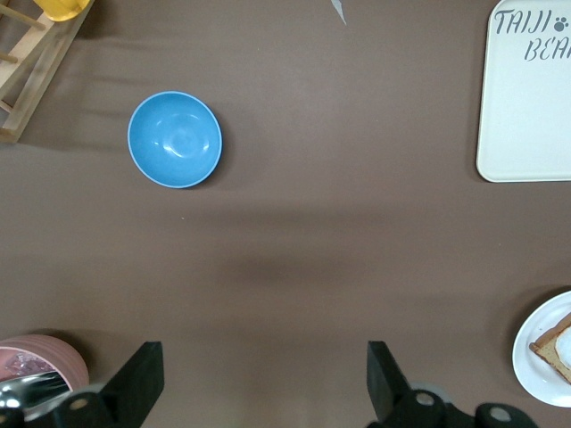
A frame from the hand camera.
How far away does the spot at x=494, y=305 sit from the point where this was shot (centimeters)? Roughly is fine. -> 59 cm
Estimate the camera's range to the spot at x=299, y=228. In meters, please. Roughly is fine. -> 0.57 m
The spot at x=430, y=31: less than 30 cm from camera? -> Nope
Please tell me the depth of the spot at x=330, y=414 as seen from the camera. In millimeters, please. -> 636 mm
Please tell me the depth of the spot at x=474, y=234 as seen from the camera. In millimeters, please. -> 565 mm
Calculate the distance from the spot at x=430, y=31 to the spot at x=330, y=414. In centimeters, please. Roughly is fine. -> 66 cm
